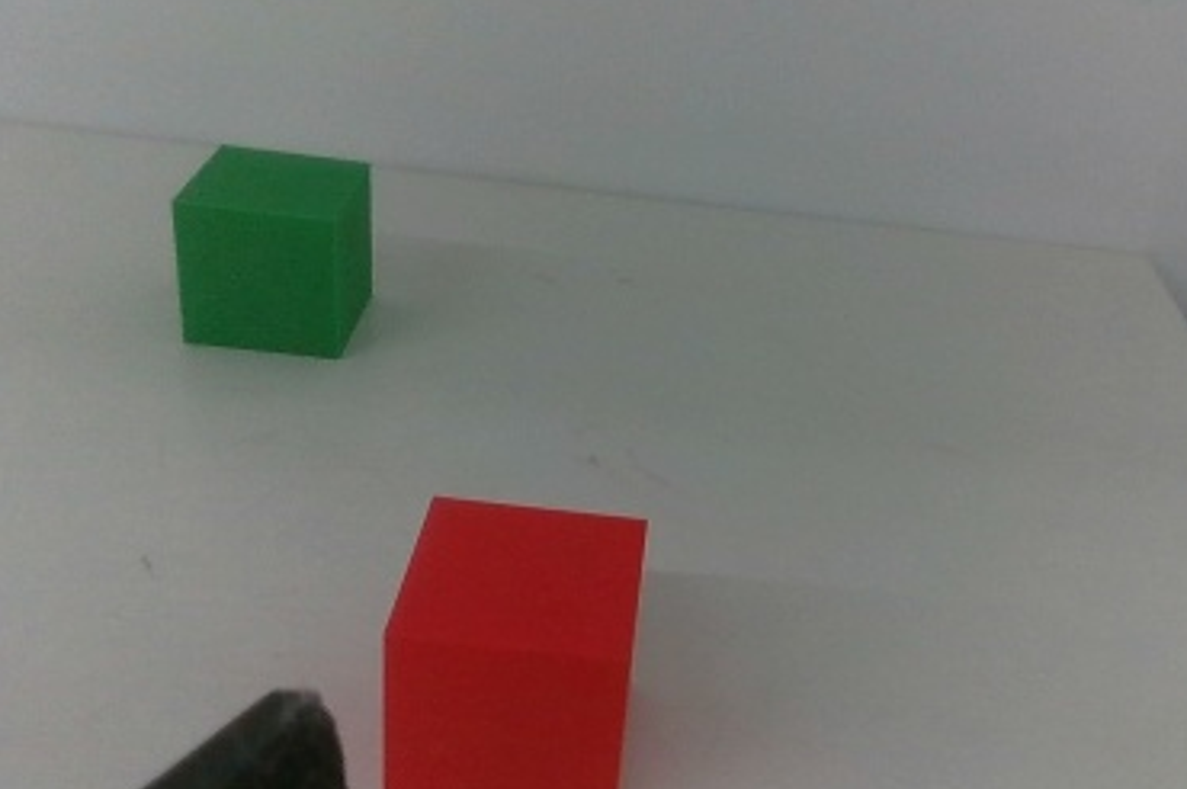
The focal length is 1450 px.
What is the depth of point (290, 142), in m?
0.647
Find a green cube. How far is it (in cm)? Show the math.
Position in the image: (274, 245)
Edges: (272, 152), (272, 351)
Size in pixels = 351 - 152 = 199 px
True size ≈ 6.9 cm
Distance = focal length * true size / size in pixels = 1450 * 6.9 / 199 = 50.3 cm
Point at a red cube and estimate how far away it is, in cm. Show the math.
Position in the image: (518, 665)
Edges: (382, 651), (631, 677)
Size in pixels = sqrt((631 - 382)^2 + (677 - 651)^2) = 250 px
True size ≈ 5.1 cm
Distance = focal length * true size / size in pixels = 1450 * 5.1 / 250 = 29.6 cm
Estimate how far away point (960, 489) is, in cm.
47.3
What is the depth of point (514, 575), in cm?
31.7
